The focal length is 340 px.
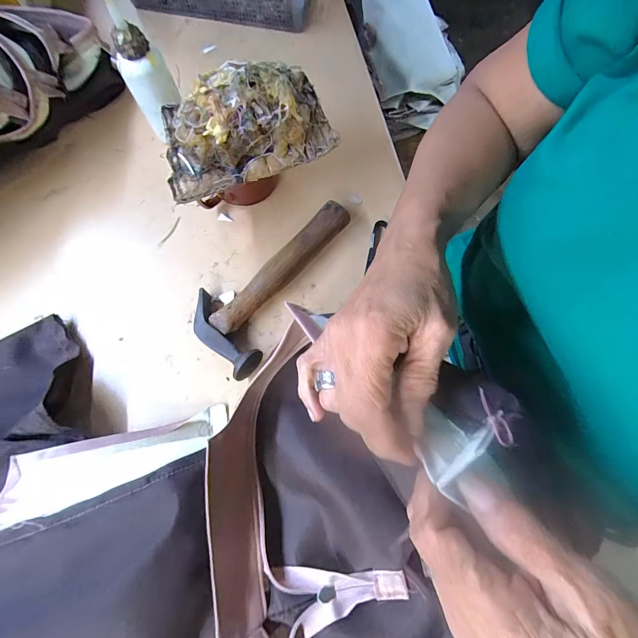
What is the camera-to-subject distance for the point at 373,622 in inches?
10.26

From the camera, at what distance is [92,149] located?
0.408 meters

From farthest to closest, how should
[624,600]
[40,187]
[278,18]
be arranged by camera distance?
1. [278,18]
2. [40,187]
3. [624,600]

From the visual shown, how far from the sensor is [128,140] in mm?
410

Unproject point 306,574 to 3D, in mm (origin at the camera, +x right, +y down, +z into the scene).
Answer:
(-9, 200, 276)

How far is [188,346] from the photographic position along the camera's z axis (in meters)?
0.342

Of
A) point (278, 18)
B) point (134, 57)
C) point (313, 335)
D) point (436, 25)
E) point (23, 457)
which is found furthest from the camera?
point (436, 25)

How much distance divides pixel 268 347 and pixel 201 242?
0.143m

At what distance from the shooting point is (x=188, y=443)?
0.989 ft

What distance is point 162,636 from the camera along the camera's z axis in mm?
256

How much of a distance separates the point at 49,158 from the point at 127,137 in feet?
0.319

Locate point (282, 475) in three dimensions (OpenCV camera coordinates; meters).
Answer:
(-0.031, 0.137, 0.305)

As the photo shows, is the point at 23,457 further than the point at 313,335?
Yes

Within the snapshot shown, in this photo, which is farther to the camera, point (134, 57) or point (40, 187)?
point (40, 187)

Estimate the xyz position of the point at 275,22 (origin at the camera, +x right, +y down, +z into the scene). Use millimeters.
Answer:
(-61, -428, 465)

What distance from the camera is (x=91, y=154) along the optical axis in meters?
0.409

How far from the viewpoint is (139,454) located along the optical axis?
28.6 centimetres

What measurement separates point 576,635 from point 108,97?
0.588 metres

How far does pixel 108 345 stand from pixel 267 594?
26.4 cm

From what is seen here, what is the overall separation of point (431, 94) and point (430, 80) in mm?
162

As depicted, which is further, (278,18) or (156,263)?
(278,18)

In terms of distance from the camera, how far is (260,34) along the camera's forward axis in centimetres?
48.0

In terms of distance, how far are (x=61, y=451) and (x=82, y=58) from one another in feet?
1.417
